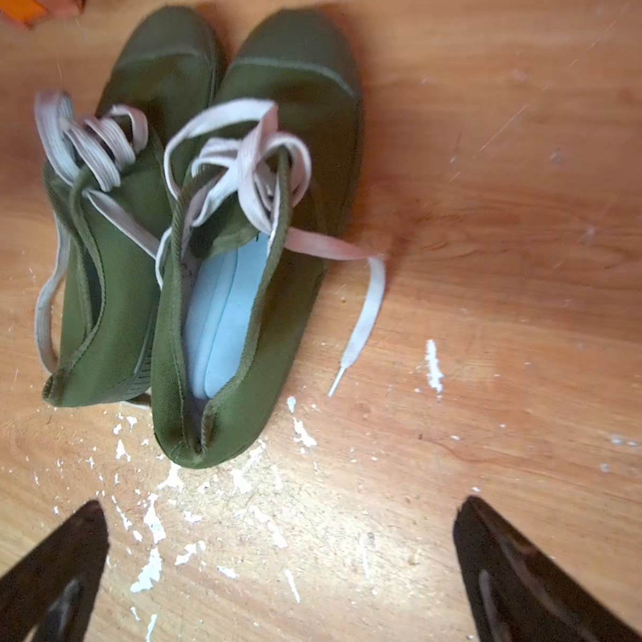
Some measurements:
1. How far must the end effector move forward until its tips are level with the pale blue insole in inches? Return JSON.
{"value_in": 4.7}
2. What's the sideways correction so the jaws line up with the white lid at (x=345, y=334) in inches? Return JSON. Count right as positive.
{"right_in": null}
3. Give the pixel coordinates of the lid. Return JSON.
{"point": null}
